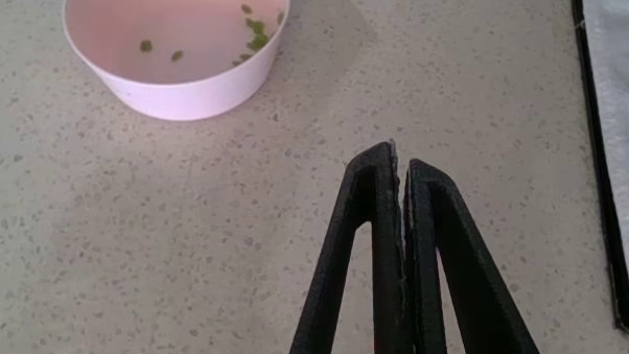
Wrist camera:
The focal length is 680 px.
For this image, determine the depth of the surface at [497, 93]. Measure in m. Answer in JSON. -> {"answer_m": 0.380}
The surface at [475, 4] and the surface at [611, 217]: which is further from the camera? Answer in JSON. -> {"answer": "surface at [475, 4]"}
Give me the direct distance from the surface at [308, 137] to the surface at [54, 84]. Measure in m. Answer in JSON. -> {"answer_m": 0.149}
